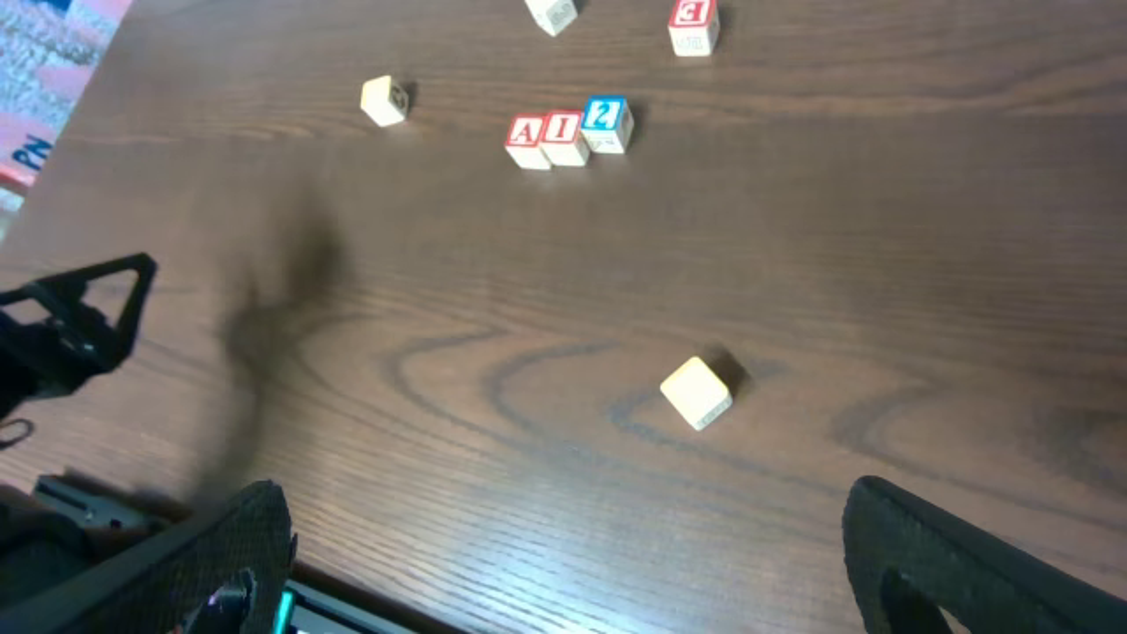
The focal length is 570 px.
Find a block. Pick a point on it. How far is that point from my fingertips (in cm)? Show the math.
Where the fingertips would meet: at (557, 524), depth ≈ 9.5 cm
Block: at (694, 388), depth ≈ 33.7 cm
Ahead = object depth − fingertip depth = 33.7 − 9.5 = 24.2 cm
Right of the fingertips ≈ 8.1 cm
Down from the fingertips ≈ 0.9 cm
Distance = √(ahead² + right² + down²) = √(24.2² + 8.1² + 0.9²) = 25.5 cm
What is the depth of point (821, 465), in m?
0.327
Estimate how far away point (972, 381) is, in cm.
31.3
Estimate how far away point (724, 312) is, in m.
0.376
